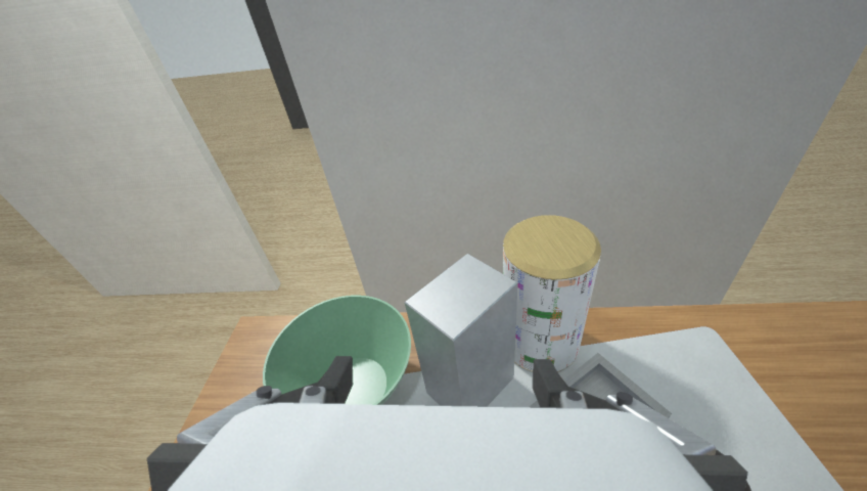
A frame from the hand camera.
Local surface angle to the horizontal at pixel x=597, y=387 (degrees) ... 0
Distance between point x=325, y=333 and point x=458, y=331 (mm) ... 167
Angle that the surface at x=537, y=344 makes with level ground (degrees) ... 90
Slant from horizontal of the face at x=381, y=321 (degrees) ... 64
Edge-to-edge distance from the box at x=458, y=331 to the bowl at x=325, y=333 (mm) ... 6
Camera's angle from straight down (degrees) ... 49
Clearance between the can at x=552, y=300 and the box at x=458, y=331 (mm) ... 10
